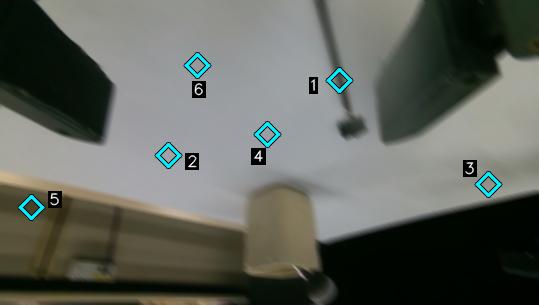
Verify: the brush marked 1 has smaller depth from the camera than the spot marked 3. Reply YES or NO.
YES
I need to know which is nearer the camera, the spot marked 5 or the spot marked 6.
The spot marked 6
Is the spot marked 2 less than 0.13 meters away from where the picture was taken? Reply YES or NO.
NO
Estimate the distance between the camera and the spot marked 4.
0.280 meters
